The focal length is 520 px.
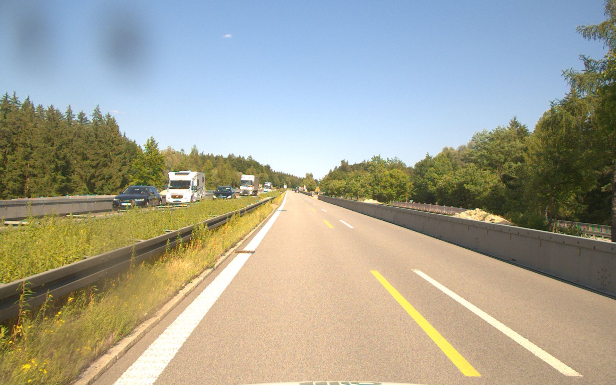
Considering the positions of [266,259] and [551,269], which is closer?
[551,269]

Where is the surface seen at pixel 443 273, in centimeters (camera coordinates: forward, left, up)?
(987, -249, -153)

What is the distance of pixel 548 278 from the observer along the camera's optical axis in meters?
9.34

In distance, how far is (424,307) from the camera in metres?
7.01

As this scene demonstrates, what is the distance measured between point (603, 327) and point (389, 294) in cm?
290

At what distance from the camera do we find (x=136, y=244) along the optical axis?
690 centimetres

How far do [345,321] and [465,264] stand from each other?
19.1ft

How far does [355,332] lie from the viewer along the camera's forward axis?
575 centimetres

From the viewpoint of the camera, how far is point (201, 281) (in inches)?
339

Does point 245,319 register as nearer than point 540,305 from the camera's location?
Yes

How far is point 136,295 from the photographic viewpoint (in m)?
6.38

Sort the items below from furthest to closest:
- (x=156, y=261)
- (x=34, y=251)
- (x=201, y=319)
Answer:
(x=156, y=261)
(x=201, y=319)
(x=34, y=251)

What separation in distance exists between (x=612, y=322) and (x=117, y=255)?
240 inches

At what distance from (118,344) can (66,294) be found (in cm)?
86

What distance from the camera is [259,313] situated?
652 centimetres

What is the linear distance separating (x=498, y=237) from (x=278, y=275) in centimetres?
619

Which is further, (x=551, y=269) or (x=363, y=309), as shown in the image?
(x=551, y=269)

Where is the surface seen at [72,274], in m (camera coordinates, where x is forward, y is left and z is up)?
(5.38, 2.49, -0.84)

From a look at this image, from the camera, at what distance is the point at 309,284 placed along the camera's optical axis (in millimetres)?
8641

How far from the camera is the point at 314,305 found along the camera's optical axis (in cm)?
706

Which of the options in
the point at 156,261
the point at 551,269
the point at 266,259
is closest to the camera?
the point at 156,261

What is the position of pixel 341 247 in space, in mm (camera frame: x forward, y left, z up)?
(14262, -783, -1526)

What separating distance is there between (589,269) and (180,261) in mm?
6959
